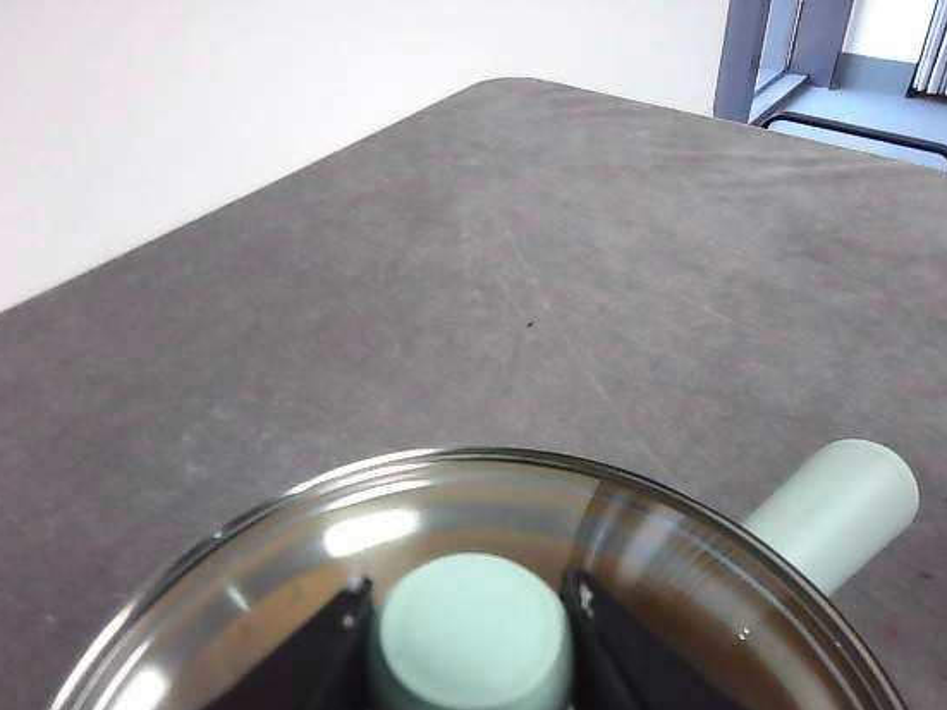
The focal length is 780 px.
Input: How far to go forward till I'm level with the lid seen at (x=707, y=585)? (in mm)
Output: 41
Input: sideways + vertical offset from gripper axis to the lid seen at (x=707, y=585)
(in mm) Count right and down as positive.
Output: (+51, +24)
